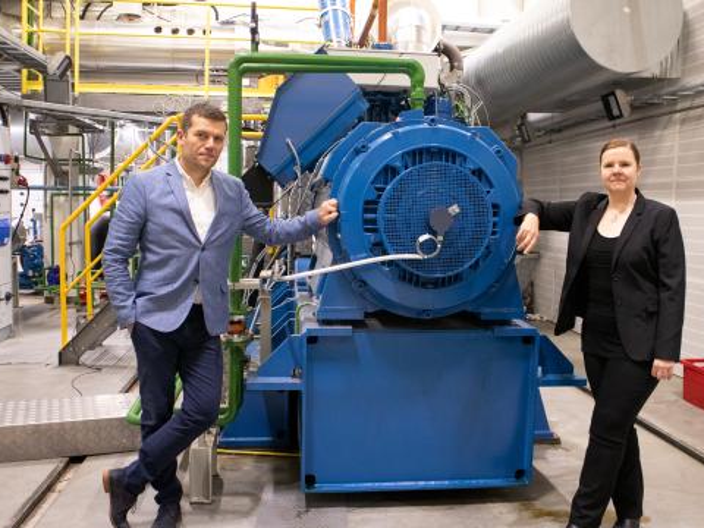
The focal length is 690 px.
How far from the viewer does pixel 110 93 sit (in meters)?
7.58

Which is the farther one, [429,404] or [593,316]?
[429,404]

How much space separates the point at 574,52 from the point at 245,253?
10.5 ft

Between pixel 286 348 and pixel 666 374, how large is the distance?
4.77 feet

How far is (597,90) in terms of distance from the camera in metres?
5.66

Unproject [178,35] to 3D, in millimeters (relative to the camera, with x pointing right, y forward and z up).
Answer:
(-1938, 7748, 2548)

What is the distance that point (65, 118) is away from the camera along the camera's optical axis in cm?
696

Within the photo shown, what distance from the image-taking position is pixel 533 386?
286cm

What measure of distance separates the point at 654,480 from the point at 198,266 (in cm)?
241

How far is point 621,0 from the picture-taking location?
4.37 meters

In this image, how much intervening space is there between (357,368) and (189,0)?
617 cm

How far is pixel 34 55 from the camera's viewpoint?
672 cm

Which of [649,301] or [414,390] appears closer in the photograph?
[649,301]

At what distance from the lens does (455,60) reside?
3.69 m

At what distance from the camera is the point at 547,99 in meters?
5.55

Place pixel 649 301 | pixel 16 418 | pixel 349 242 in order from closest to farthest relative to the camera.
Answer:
1. pixel 649 301
2. pixel 349 242
3. pixel 16 418

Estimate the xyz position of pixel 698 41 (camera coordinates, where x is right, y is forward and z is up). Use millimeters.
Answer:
(2609, 5060, 1671)

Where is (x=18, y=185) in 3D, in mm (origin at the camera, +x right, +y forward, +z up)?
(-3606, 7576, 849)

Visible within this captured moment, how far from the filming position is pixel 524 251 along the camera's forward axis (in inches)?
104

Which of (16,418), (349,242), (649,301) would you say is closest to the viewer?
(649,301)

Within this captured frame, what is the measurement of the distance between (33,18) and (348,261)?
7032 mm

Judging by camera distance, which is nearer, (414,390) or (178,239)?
(178,239)

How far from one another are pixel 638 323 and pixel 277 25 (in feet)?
22.3
